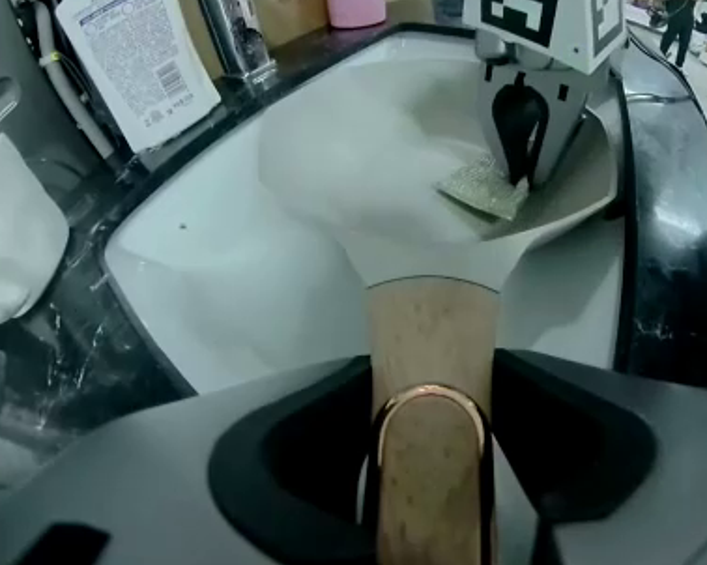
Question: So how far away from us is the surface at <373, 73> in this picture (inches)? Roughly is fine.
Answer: 11

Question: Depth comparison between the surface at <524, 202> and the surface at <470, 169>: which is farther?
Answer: surface at <470, 169>

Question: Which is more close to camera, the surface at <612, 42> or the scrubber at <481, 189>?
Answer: surface at <612, 42>

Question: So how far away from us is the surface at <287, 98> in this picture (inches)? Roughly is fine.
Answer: 10

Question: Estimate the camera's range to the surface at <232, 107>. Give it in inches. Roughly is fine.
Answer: 9

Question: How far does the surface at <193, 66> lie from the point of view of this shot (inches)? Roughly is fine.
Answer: 7

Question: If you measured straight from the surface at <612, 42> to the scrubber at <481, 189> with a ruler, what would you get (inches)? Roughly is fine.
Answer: 6

